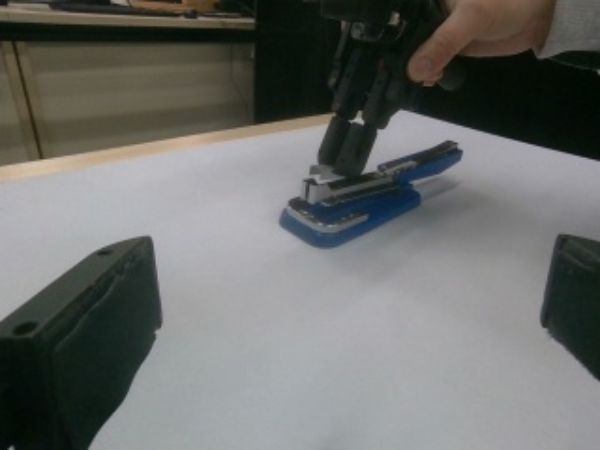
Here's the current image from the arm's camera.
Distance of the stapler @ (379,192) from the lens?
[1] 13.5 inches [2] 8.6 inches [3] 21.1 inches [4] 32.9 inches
1
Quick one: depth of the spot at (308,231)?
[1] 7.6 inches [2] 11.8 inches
2
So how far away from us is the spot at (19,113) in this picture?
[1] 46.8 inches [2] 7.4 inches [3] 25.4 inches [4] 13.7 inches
1
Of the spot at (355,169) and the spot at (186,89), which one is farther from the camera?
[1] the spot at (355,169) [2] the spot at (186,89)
2
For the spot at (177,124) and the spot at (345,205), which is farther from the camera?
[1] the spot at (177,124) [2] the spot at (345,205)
1
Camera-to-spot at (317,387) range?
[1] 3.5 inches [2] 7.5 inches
2
